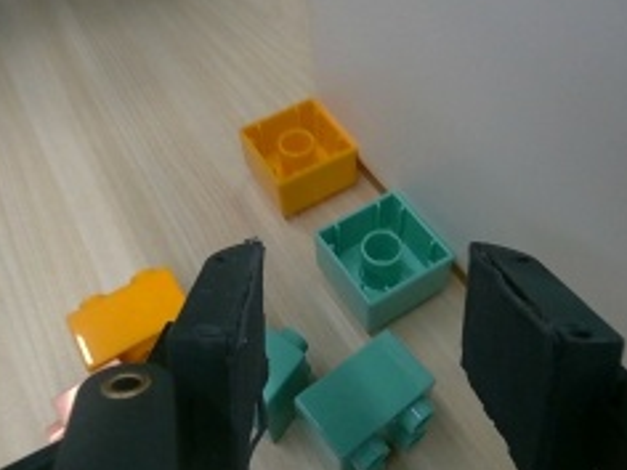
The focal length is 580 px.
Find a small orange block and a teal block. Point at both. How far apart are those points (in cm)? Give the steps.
Small orange block: at (301, 150), depth ≈ 21.3 cm
Teal block: at (383, 258), depth ≈ 18.7 cm
Difference in the image plane ≈ 4.8 cm
Depth difference = 21.3 − 18.7 = 2.6 cm
Distance = √(difference in the image plane² + depth difference²) = √(4.8² + 2.6²) = 5.5 cm
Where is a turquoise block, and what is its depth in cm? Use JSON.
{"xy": [285, 346], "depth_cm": 15.2}
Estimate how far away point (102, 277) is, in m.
0.204
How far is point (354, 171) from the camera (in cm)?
20.9
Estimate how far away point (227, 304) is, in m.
0.080
